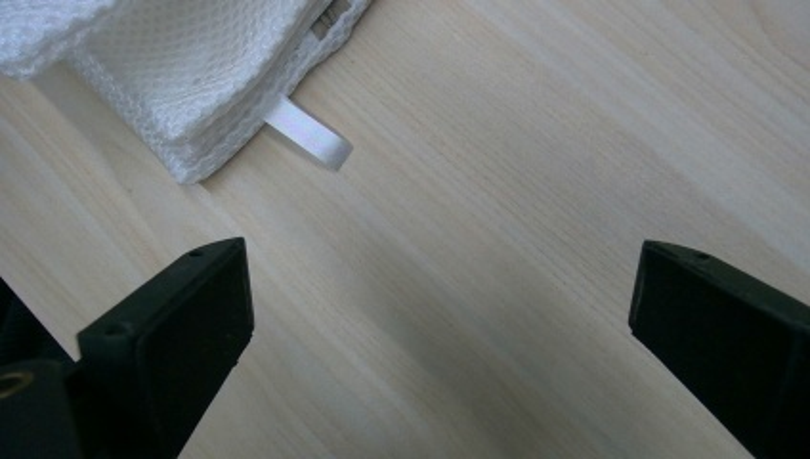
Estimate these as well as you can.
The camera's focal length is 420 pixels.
<question>I'm curious how long the small white loop tag is. (Unit: cm) No need to be exact. Don't use digits.</question>
<answer>Three centimetres.</answer>
<question>How wide does the small white loop tag measure (cm)? No need to be exact. Don't use digits.</question>
<answer>One centimetre.</answer>
<question>how far away is the small white loop tag from the camera in this shot
(Unit: cm) No need to be exact. Don't use digits.</question>
<answer>Fourteen centimetres.</answer>
